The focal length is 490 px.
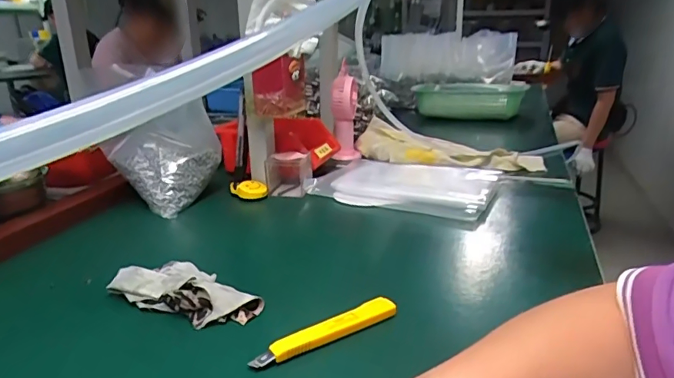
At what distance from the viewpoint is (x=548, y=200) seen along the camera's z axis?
2.180ft

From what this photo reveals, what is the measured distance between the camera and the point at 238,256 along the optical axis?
604 mm

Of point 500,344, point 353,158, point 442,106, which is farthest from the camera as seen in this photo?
point 442,106

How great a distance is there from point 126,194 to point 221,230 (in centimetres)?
17.1

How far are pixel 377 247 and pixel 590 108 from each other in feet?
5.79

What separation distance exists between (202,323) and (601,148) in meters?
2.06

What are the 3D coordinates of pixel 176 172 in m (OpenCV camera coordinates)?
(-0.224, -0.023, 0.677)

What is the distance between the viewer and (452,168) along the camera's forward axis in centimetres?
74.2

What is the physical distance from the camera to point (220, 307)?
1.374ft

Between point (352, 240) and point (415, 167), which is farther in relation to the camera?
point (415, 167)

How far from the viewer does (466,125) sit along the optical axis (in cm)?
121.7

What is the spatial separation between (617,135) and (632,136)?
0.10 metres

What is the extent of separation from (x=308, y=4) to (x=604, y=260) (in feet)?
6.94

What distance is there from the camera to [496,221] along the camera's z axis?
59.6 cm

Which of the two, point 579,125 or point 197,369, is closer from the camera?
point 197,369

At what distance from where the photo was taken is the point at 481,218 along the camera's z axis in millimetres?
612

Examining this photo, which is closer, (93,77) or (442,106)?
(93,77)

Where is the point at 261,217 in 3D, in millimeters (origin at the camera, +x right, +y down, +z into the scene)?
(-104, 38, 665)

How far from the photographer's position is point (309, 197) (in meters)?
0.70

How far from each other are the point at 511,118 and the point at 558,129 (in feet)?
3.43

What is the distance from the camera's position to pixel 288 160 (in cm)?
70.0

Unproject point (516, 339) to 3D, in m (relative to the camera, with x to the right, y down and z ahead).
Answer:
(0.107, 0.089, 0.288)

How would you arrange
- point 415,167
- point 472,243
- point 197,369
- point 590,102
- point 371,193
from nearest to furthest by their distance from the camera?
point 197,369 < point 472,243 < point 371,193 < point 415,167 < point 590,102
